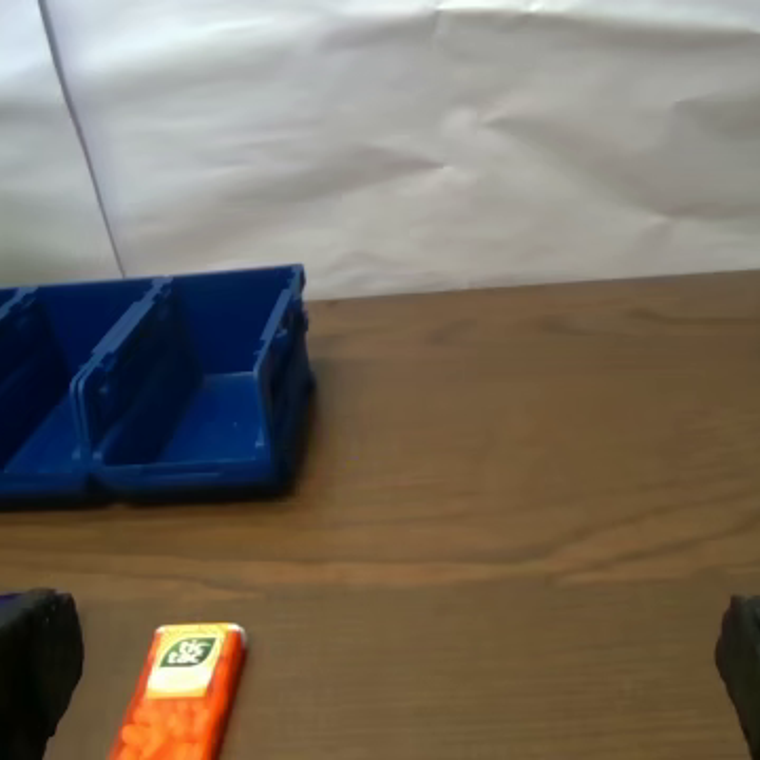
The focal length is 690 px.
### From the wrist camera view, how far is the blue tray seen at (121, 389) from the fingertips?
0.332 metres from the fingertips.

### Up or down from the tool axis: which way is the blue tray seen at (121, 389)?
It's down.

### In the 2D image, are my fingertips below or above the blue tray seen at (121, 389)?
The fingertips appear below the blue tray seen at (121, 389) in the 2D image.

